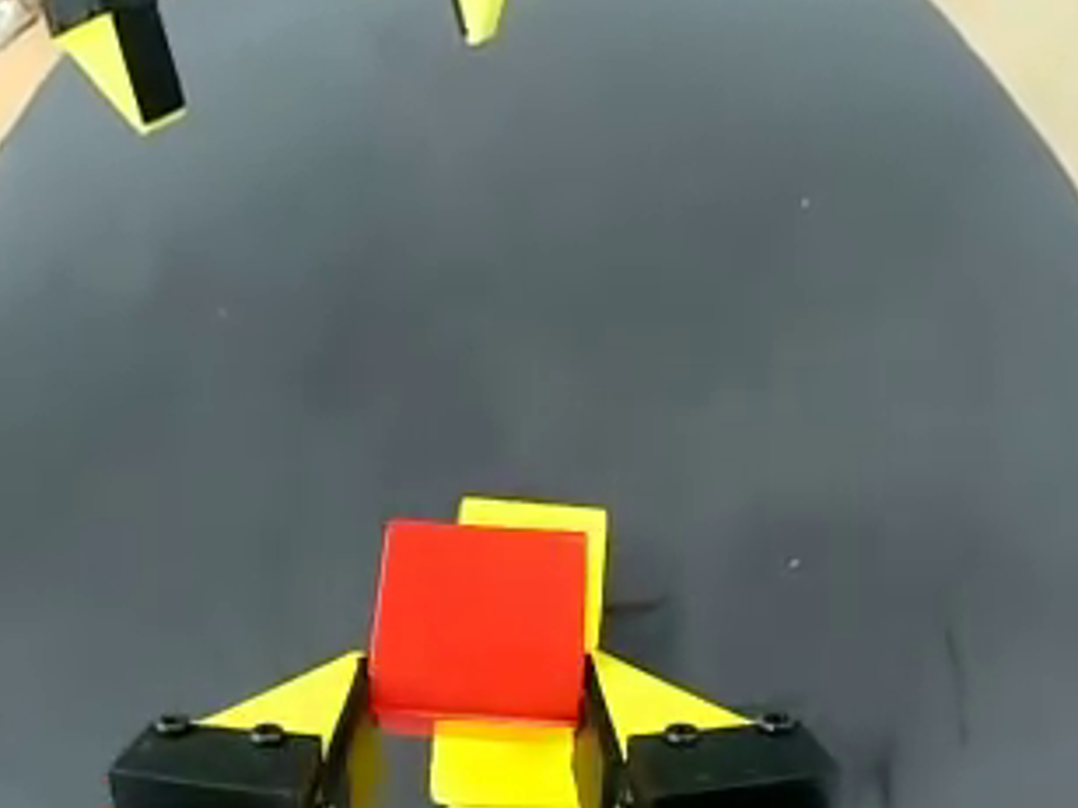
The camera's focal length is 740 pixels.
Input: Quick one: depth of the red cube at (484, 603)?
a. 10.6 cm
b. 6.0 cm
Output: a
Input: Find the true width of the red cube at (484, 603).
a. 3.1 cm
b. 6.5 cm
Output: a
